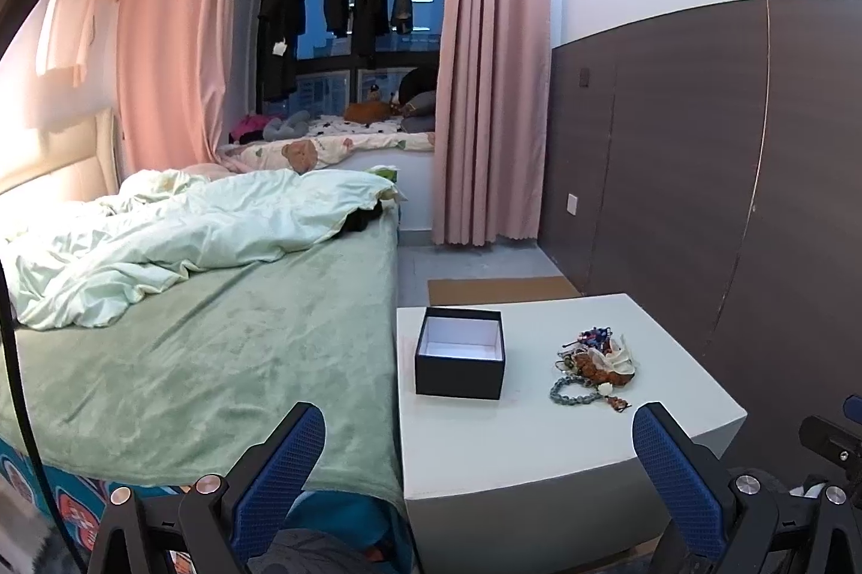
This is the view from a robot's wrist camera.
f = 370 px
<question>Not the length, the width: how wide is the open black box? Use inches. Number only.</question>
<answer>4.0</answer>
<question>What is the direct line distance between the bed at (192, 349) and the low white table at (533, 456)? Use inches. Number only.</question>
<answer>20.7</answer>
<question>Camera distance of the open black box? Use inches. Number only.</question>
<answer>16.1</answer>
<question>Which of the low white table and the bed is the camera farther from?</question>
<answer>bed</answer>
